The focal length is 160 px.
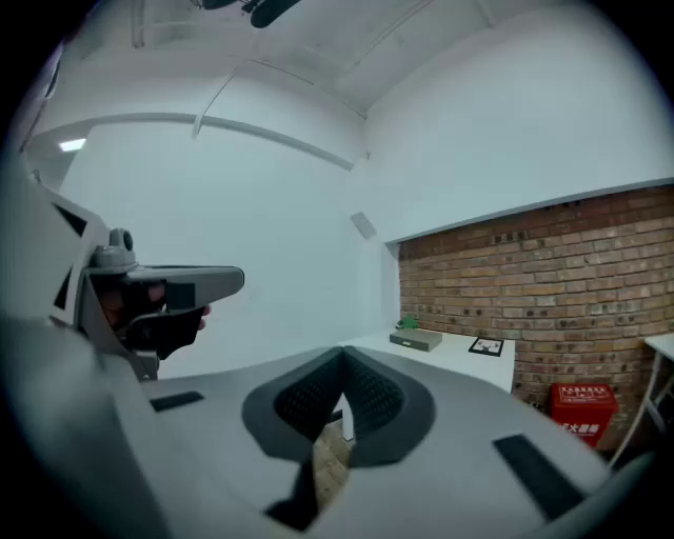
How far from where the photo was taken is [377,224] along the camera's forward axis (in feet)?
3.989

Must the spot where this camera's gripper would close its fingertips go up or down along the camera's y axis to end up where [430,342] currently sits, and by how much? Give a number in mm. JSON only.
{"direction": "down", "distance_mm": 313}

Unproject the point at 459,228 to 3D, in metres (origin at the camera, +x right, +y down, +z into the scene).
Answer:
(0.749, -0.243, 0.878)

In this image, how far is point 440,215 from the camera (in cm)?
84.7

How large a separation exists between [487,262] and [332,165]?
4.421 feet

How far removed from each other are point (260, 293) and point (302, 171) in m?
0.920

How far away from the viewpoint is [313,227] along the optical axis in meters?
1.075

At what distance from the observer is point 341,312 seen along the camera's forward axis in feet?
3.660

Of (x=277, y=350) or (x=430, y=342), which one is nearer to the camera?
(x=430, y=342)

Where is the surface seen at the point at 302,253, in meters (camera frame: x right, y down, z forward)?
(-0.263, -0.088, 1.011)

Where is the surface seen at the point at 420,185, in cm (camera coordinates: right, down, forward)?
(52.6, -55.1, 95.2)

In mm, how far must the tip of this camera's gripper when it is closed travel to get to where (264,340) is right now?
916

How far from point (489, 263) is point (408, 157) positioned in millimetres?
936

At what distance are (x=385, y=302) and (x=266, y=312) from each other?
0.821 metres

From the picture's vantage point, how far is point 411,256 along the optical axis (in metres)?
1.179

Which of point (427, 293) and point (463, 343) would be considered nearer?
point (463, 343)

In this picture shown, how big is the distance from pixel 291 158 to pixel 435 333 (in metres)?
1.513

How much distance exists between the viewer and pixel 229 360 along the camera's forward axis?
2.247ft

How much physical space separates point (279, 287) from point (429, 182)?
45.62 inches

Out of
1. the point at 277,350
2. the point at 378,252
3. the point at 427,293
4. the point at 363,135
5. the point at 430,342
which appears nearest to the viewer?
the point at 430,342

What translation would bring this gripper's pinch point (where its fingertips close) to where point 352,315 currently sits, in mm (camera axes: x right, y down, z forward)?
(75, 312, 1054)

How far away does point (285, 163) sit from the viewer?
100.5cm

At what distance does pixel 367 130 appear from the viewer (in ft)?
4.693

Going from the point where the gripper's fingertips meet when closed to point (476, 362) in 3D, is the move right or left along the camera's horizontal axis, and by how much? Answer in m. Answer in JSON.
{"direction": "right", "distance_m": 0.545}

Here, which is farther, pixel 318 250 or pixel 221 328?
pixel 318 250

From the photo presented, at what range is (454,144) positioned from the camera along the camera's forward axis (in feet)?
2.386

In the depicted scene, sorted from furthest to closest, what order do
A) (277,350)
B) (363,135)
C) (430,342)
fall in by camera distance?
(363,135), (277,350), (430,342)
